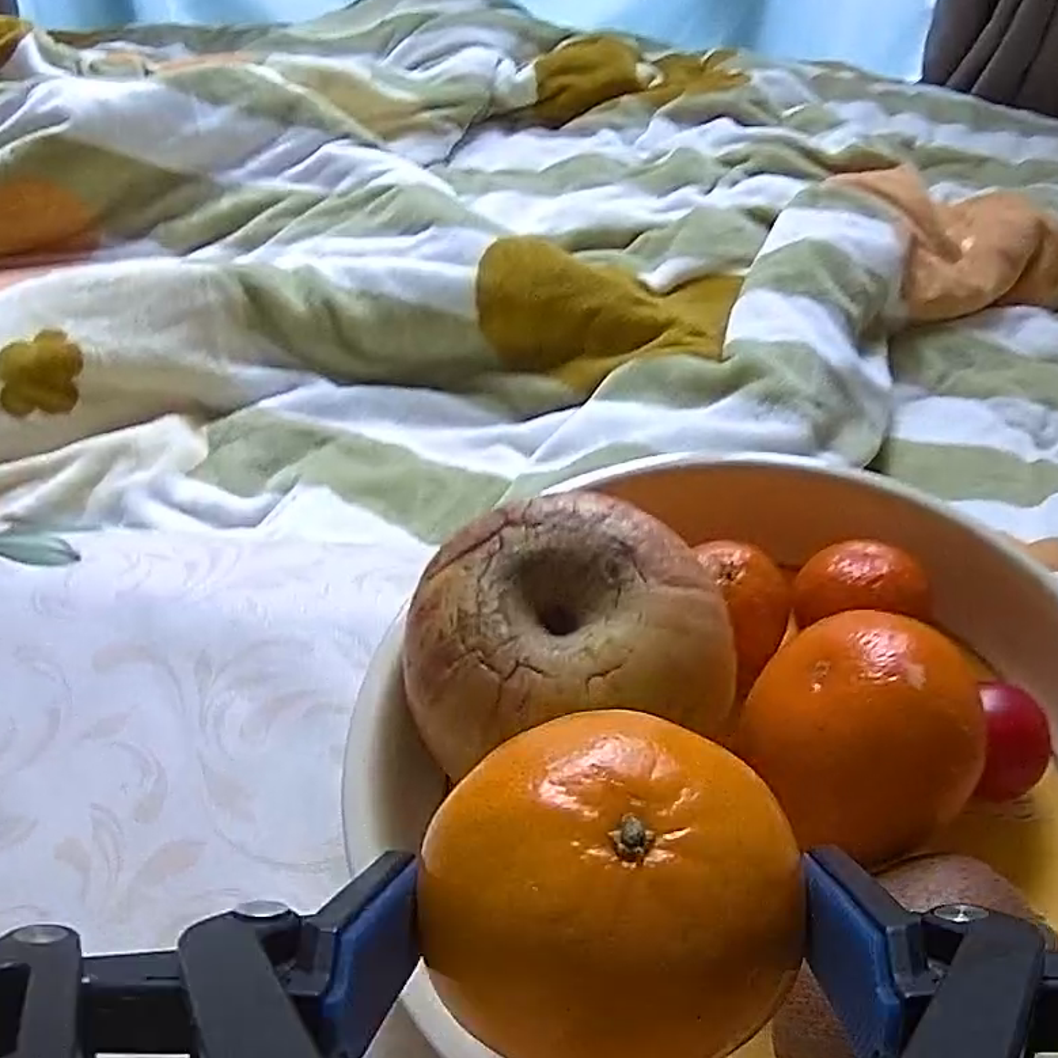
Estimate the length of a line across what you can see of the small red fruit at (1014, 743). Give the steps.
Real size: about 2.8 cm
Endpoints: (1010, 800), (1019, 687)
Size in the image = sqrt((1019 - 1010)^2 + (800 - 687)^2) = 113 px
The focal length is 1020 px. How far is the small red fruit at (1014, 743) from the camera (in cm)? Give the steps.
Depth = focal length * real size / size in the image = 1020 * 2.8 / 113 = 25.3 cm
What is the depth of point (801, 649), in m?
0.219
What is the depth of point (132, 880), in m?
0.221
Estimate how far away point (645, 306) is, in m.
0.618
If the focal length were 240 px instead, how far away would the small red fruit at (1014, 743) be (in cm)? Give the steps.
Depth = focal length * real size / size in the image = 240 * 2.8 / 113 = 5.9 cm
